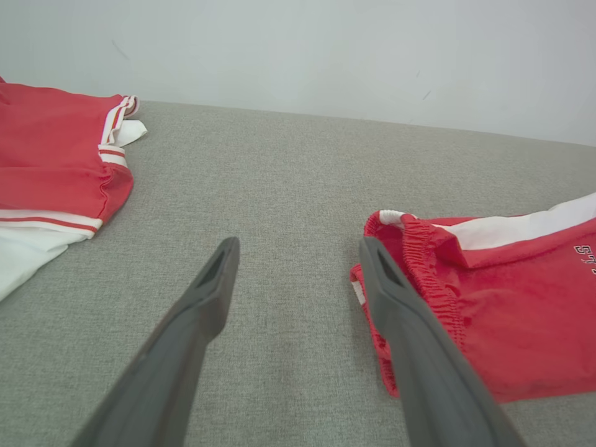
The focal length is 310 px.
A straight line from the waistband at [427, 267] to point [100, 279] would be 214 mm long.
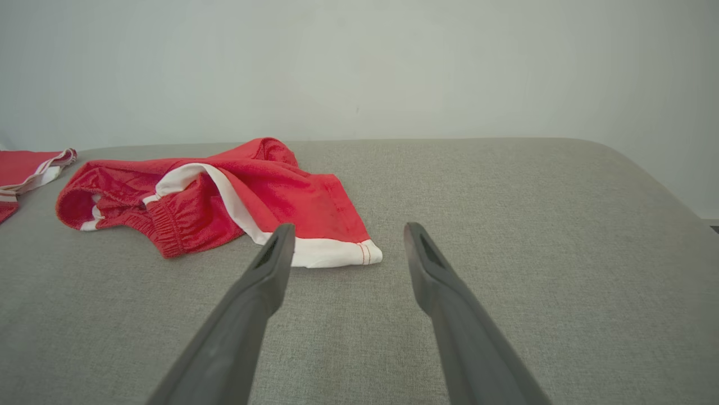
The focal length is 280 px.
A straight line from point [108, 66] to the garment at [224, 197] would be 598 mm long.
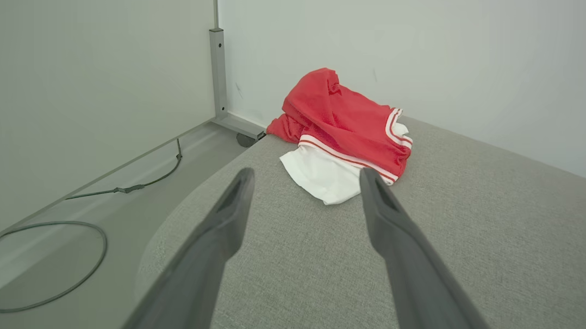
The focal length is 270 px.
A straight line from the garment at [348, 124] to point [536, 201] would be 262 mm long.
